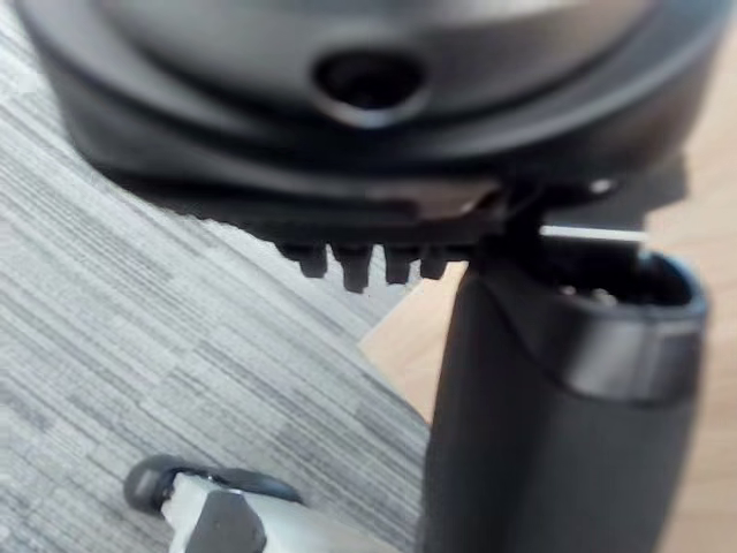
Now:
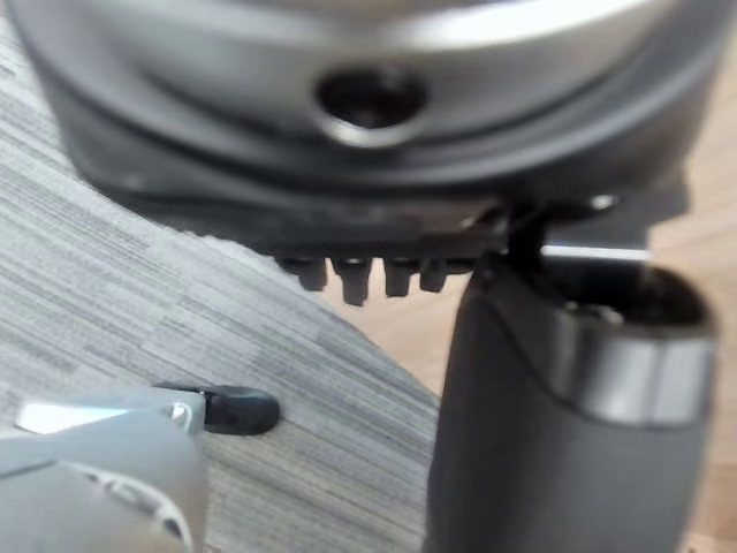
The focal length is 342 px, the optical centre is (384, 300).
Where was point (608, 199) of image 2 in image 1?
moved
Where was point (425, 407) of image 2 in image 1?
hidden
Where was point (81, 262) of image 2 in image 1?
[88, 287]
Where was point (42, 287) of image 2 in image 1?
[33, 313]
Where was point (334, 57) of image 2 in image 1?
moved
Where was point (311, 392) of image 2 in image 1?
[344, 486]
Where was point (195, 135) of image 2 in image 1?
moved
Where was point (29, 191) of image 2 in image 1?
[47, 199]
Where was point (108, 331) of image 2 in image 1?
[102, 378]
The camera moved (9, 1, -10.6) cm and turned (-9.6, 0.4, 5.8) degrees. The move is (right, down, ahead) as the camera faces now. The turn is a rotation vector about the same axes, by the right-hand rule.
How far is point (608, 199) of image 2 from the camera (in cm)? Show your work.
In image 1: it moved, so can't triangulate
Depth by eye ≈ 5.2 cm
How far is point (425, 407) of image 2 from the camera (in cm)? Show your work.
In image 1: hidden, so can't triangulate
Depth by eye ≈ 64.4 cm
